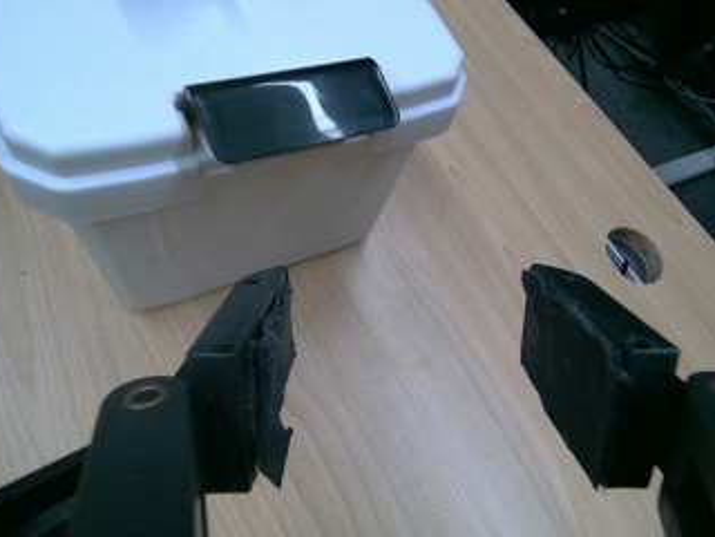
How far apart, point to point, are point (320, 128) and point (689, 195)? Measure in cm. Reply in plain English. Approximately 157.7 cm.
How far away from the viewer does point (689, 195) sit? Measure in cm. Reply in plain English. Around 138.4 cm.
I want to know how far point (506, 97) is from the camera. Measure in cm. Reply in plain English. Roughly 41.7 cm from the viewpoint.
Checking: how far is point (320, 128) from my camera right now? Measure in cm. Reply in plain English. Point (320, 128) sits about 15.8 cm away.
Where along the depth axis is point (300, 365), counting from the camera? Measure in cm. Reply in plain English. That's 27.5 cm.
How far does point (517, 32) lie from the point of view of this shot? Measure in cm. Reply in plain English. 46.3 cm or so.
